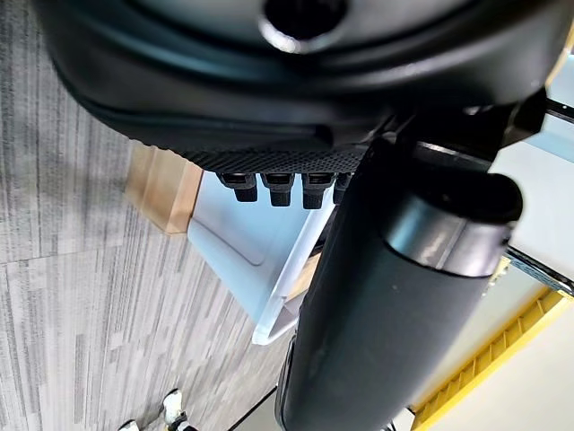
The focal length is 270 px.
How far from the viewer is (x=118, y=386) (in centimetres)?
107.7

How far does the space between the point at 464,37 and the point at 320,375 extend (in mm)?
80

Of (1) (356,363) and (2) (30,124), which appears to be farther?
(2) (30,124)

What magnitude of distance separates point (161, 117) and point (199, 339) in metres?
1.499

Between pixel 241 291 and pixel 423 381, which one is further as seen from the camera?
pixel 241 291

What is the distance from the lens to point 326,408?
79 millimetres

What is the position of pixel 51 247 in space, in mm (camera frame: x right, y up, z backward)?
(-556, -48, -606)

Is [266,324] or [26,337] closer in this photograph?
[266,324]

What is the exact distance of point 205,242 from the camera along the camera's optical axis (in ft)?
1.829

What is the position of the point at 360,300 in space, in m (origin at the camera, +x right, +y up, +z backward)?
(0.014, -0.017, -0.061)

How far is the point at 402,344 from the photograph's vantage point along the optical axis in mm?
63

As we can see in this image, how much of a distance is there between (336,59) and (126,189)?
2.429 feet

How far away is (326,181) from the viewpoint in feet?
0.445

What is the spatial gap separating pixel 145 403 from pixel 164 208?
123.3 centimetres

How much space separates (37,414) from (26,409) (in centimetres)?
5.9

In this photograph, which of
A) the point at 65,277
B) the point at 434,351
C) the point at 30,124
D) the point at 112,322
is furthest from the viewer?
the point at 112,322

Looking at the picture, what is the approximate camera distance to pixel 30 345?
27.68 inches

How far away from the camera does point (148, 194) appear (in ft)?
1.987

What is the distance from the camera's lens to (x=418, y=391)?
0.074 m

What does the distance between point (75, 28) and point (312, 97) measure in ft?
0.123

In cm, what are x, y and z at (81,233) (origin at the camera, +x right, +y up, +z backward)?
(-51.3, -1.9, -63.7)

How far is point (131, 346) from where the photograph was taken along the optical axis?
0.999m

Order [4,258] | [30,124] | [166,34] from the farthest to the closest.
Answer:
[4,258]
[30,124]
[166,34]
